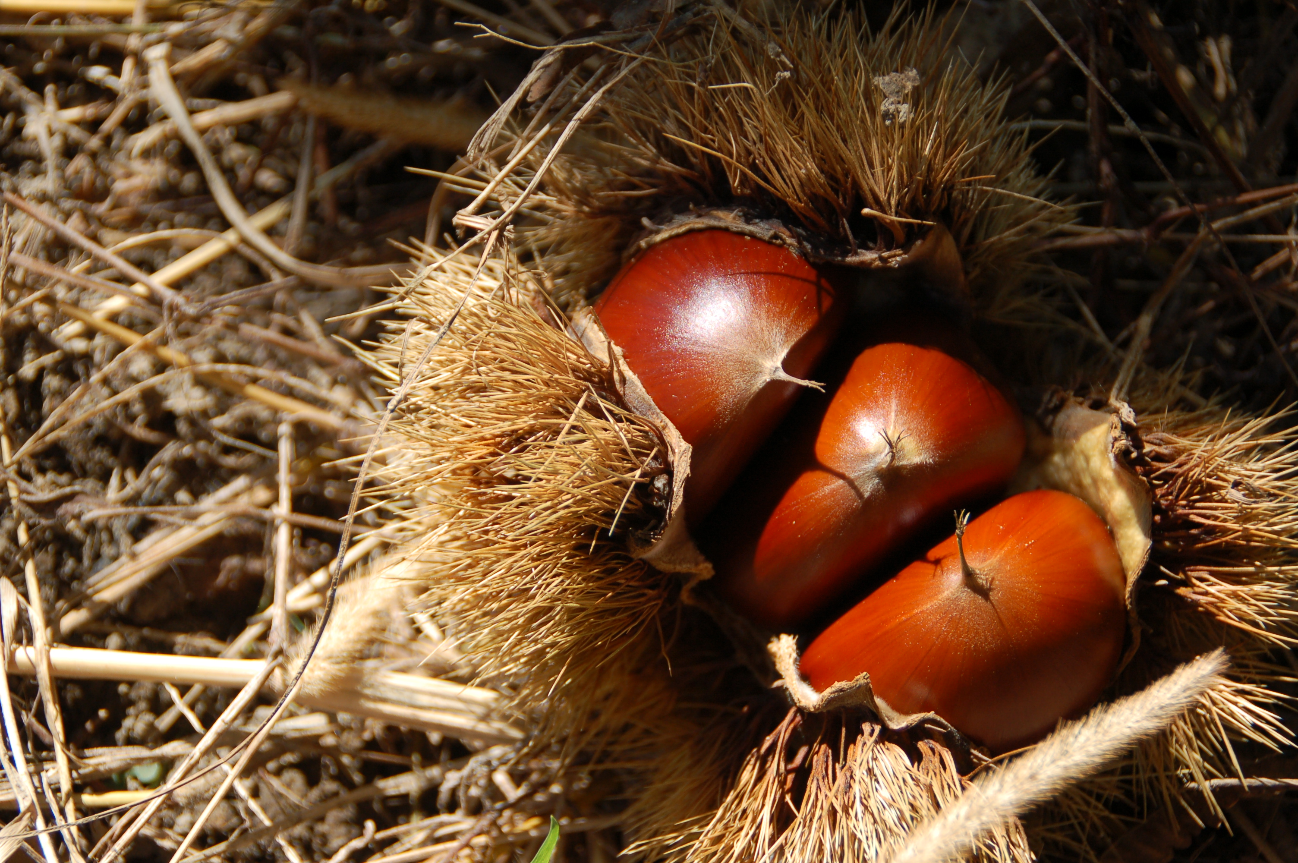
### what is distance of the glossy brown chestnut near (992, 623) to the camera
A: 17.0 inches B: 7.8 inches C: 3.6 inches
C

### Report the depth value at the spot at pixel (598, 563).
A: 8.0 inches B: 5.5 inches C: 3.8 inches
C

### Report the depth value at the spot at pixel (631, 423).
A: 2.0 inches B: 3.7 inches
B

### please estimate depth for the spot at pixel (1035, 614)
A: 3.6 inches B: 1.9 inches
A

